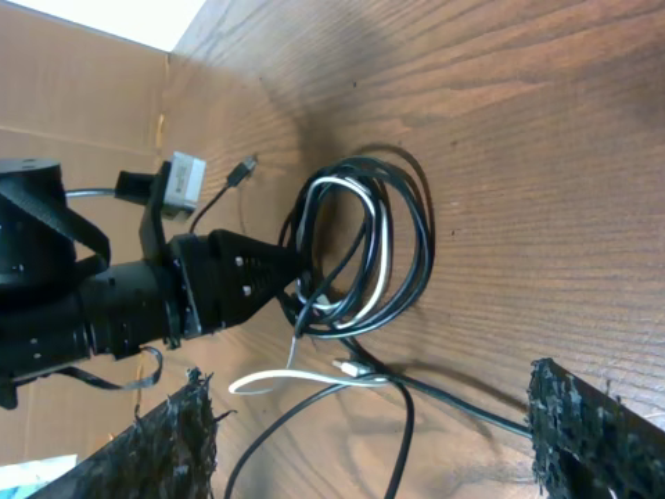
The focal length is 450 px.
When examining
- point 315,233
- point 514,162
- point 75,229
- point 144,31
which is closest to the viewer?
point 514,162

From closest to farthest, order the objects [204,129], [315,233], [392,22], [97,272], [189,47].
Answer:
[97,272], [392,22], [315,233], [204,129], [189,47]

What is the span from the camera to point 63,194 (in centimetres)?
24.8

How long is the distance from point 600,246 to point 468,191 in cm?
7.8

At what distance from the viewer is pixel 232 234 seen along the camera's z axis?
310 mm

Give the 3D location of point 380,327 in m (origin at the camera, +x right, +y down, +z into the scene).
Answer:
(0.032, 0.052, 0.300)

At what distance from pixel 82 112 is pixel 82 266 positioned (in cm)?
72.9

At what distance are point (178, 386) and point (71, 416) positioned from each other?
31.7 centimetres

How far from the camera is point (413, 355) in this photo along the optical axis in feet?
0.892

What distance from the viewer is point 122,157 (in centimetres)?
90.6

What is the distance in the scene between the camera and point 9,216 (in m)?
0.227

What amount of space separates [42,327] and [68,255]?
0.136 feet

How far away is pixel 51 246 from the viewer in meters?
0.243

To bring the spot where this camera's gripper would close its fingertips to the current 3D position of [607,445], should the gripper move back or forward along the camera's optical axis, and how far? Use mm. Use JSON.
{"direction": "back", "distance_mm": 30}

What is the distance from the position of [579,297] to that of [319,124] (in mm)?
267

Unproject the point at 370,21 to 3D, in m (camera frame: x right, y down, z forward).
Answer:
(0.029, -0.172, 0.335)

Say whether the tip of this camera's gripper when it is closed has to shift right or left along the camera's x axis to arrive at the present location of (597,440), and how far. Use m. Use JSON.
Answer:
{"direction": "right", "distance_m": 0.036}

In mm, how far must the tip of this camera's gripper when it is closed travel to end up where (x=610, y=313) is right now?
136

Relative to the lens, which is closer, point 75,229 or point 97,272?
point 75,229

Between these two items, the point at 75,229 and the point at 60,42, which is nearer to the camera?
the point at 75,229

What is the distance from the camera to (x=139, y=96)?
0.921 metres

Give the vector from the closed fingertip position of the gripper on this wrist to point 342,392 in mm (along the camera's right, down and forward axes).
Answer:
(3, 71, 237)

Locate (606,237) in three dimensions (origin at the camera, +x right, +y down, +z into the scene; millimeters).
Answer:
(114, -5, 180)

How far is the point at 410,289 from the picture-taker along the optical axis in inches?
10.81

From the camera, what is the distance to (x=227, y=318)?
0.973 feet

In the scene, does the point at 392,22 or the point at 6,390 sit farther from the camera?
the point at 392,22

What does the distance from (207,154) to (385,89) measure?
41.0 cm
